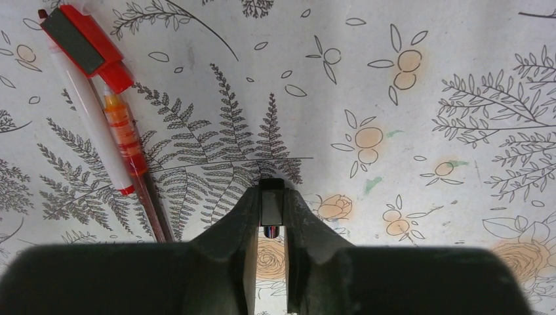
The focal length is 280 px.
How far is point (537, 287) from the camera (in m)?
0.178
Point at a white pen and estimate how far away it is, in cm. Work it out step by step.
Position in the image: (76, 82)
Edges: (58, 46), (129, 193)
Apparent span = sqrt((129 - 58)^2 + (193 - 46)^2) = 163 px
True span: about 7.2 cm
Depth = focal length * true span / apparent span = 280 * 7.2 / 163 = 12.4 cm
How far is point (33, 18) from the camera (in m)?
0.113
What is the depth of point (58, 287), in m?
0.030
